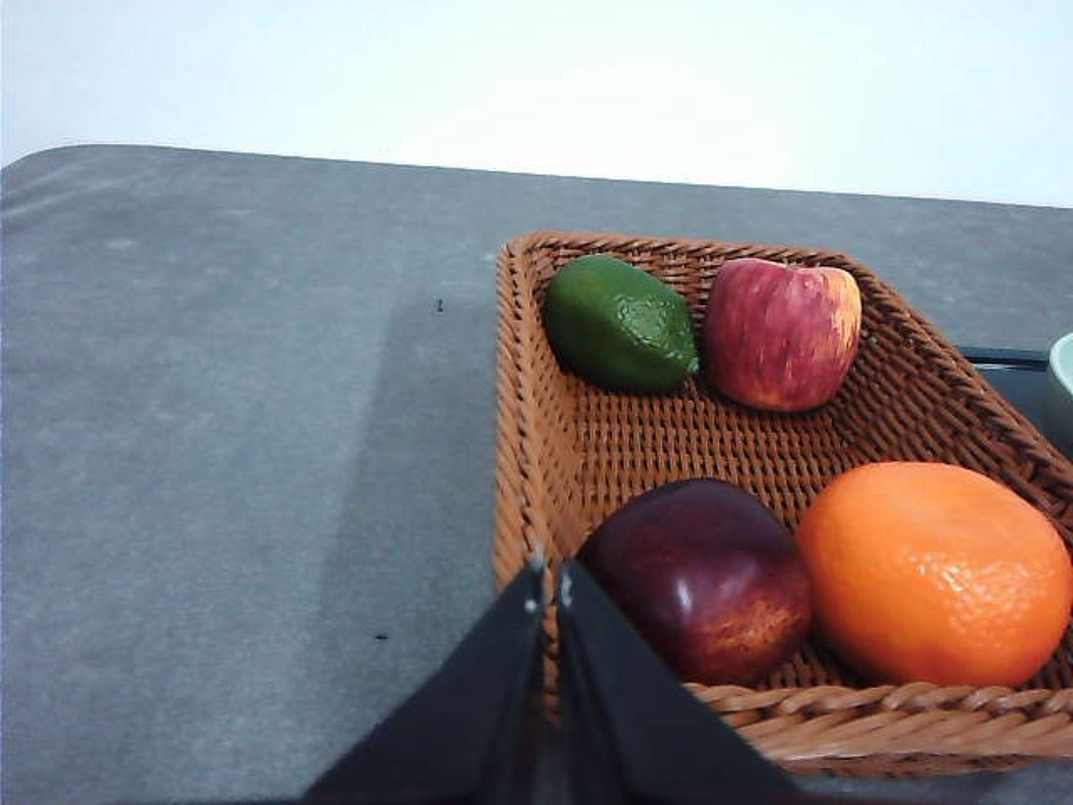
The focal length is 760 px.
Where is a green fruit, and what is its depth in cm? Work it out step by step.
Pixel: (621, 324)
Edges: (546, 288), (696, 369)
Size in pixels = sqrt((696 - 546)^2 + (369 - 288)^2) = 170 px
Real size ≈ 8.3 cm
Depth = focal length * real size / size in pixels = 760 * 8.3 / 170 = 37.1 cm
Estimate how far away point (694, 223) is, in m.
0.632
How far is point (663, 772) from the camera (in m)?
0.072
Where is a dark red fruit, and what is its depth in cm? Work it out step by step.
Pixel: (704, 579)
Edges: (640, 495), (784, 663)
Size in pixels = sqrt((784 - 640)^2 + (663 - 495)^2) = 221 px
Real size ≈ 6.0 cm
Depth = focal length * real size / size in pixels = 760 * 6.0 / 221 = 20.6 cm
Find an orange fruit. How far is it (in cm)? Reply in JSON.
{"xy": [938, 576], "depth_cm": 20.9}
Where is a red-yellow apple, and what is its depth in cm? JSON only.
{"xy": [783, 332], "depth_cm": 33.3}
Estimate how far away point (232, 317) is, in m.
0.429
